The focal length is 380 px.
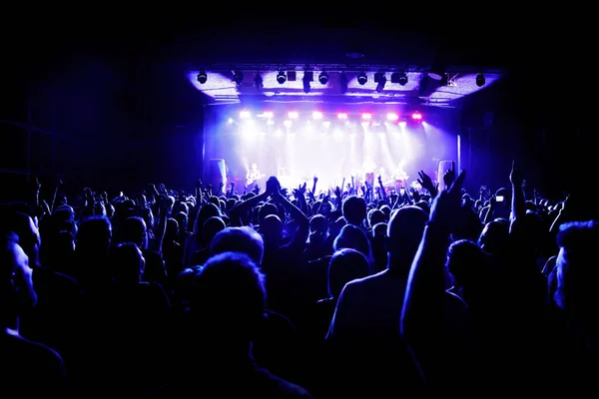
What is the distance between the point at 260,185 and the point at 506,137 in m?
11.9

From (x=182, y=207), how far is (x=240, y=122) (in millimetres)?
12921

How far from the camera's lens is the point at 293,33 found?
7957 mm

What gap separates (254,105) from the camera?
16.2 metres

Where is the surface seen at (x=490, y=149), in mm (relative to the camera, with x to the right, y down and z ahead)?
(7831, -2065, 15453)

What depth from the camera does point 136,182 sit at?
48.4ft

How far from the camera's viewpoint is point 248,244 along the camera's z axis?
6.70ft

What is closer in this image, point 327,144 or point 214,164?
point 214,164

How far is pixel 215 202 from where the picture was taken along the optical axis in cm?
573

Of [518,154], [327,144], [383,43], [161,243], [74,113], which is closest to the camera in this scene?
[161,243]

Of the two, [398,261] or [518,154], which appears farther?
[518,154]

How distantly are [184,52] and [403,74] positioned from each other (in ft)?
19.6

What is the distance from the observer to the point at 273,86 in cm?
1377

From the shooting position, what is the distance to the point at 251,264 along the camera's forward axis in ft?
3.76

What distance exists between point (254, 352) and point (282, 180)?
18.6m

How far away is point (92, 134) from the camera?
41.8ft

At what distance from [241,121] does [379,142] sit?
798 centimetres

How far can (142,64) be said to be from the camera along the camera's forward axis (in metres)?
10.1

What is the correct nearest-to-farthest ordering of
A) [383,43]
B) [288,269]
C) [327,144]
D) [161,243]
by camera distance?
[288,269], [161,243], [383,43], [327,144]

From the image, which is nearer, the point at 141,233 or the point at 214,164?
the point at 141,233

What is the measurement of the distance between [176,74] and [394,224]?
37.1ft

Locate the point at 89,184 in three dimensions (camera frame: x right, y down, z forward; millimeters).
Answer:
(-6989, -515, 12547)

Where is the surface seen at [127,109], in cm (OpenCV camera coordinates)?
(-638, -335, 1398)
